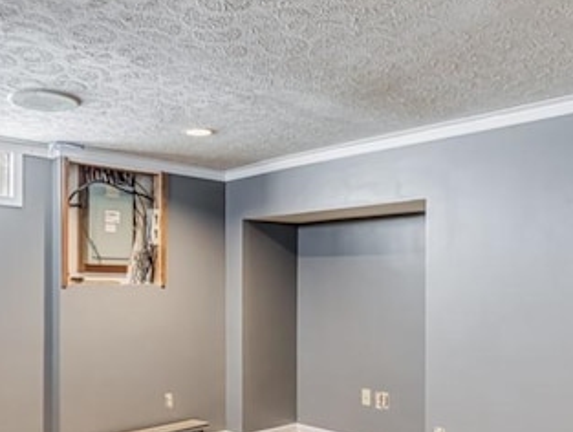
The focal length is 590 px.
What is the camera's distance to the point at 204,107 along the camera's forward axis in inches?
138

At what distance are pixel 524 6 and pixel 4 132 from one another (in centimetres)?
325

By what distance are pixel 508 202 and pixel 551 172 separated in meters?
0.29

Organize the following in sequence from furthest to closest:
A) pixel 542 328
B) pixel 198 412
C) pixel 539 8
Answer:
pixel 198 412 > pixel 542 328 > pixel 539 8

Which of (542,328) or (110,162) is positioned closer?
(542,328)

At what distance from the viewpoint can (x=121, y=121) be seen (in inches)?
149

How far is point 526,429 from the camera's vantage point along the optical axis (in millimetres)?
3502

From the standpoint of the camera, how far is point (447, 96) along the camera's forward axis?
3.45 metres

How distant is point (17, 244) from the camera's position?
4.18m

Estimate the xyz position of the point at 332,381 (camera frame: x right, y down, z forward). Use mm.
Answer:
(410, 1534, 5387)

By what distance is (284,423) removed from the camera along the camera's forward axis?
5.50m

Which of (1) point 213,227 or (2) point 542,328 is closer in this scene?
(2) point 542,328

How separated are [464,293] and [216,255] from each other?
7.65 feet

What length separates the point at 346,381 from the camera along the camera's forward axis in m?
5.28

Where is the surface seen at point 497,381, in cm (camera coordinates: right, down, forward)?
(126, 101, 365)

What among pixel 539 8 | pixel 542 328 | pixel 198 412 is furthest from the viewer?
pixel 198 412

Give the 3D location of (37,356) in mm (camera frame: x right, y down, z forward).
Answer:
(-1870, 1050, 4189)

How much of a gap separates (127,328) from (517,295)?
9.44ft

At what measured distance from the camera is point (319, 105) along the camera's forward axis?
3.57m

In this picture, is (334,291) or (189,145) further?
(334,291)

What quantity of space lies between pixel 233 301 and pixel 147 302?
0.86 m

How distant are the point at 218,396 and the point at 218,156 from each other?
2.17 meters

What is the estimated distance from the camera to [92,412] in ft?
14.3
